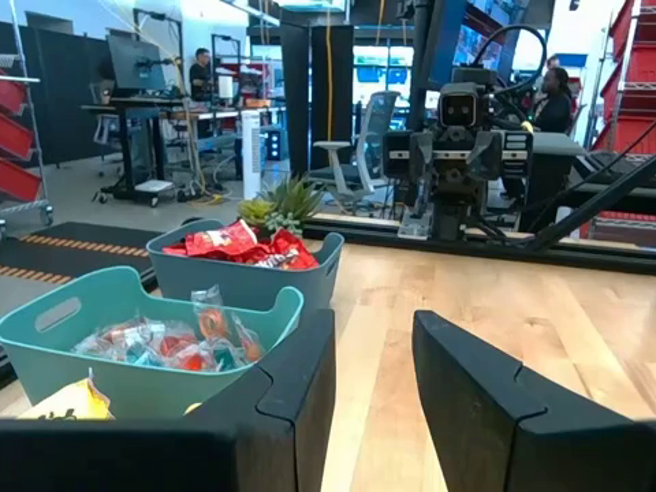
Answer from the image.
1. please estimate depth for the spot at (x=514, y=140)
Somewhere near 1.8 ft.
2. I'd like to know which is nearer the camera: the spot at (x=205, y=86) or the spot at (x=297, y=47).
the spot at (x=297, y=47)
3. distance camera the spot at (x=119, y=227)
Roughly 11.5 ft from the viewpoint.
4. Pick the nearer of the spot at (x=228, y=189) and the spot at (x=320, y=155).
The spot at (x=320, y=155) is in front.
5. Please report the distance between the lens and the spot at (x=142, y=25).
Its depth is about 13.3 ft.
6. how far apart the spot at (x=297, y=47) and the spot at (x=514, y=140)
Somewhere around 10.9 ft.
